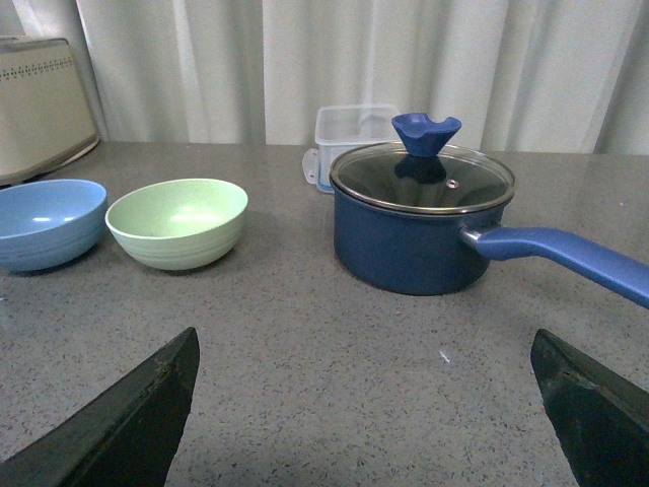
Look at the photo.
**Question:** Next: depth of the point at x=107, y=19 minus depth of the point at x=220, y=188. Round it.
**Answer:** 19 cm.

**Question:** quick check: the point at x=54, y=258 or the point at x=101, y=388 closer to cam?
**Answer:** The point at x=101, y=388.

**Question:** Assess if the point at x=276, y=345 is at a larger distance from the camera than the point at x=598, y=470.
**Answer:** Yes.

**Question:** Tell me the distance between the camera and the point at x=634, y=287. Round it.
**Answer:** 22 cm.

